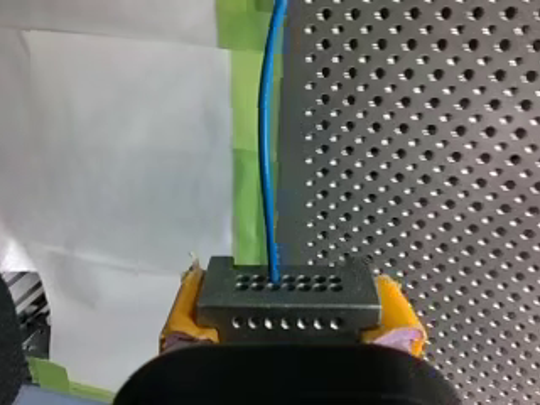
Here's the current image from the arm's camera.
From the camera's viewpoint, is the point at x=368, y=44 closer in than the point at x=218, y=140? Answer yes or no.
yes
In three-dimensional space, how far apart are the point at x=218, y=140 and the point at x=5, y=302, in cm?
37.2 cm
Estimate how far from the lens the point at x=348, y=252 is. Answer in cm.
44.4 cm
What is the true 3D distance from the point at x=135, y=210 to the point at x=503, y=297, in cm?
34.7 cm
